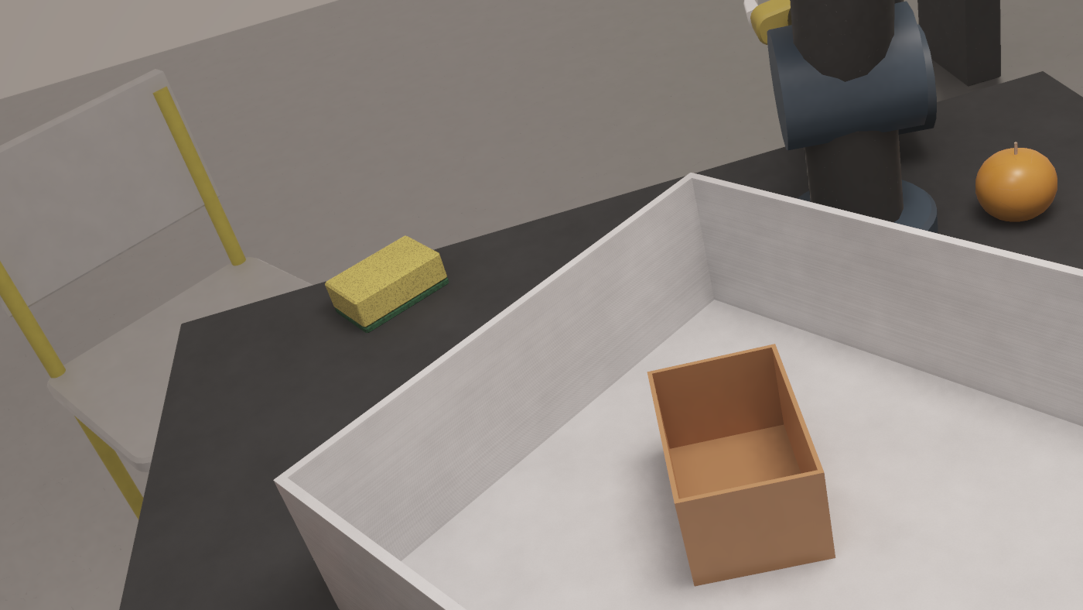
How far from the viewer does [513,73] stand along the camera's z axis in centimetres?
380.9

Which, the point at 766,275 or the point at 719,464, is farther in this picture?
the point at 766,275

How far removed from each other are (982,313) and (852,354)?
12.1 centimetres

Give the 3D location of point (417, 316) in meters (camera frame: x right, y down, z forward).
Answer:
(-0.114, 0.010, 1.024)

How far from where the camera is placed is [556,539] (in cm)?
74.8

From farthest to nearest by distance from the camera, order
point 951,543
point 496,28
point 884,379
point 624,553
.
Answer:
point 496,28 → point 884,379 → point 624,553 → point 951,543

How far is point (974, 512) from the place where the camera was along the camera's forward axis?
683 mm

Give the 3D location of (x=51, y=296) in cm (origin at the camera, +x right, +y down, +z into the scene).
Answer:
(-143.1, -2.6, 325.2)

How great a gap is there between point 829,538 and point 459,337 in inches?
16.15

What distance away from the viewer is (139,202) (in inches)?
77.01

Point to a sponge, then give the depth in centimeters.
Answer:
(387, 283), 101.6 centimeters

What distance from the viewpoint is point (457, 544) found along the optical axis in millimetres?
766

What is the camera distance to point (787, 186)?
1055 mm

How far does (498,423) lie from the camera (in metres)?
0.794

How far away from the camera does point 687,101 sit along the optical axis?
329.9cm

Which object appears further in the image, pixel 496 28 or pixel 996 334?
pixel 496 28

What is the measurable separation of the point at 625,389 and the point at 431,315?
0.237 meters

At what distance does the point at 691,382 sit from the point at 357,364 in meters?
0.348
